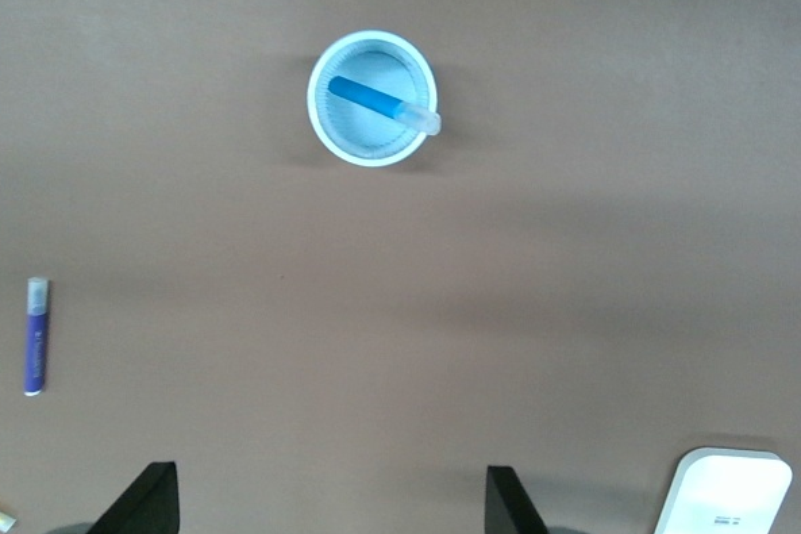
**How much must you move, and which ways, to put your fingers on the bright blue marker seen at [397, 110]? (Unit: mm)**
31 millimetres to the right, then 161 millimetres up, then 227 millimetres forward

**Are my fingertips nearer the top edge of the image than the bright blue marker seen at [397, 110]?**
no

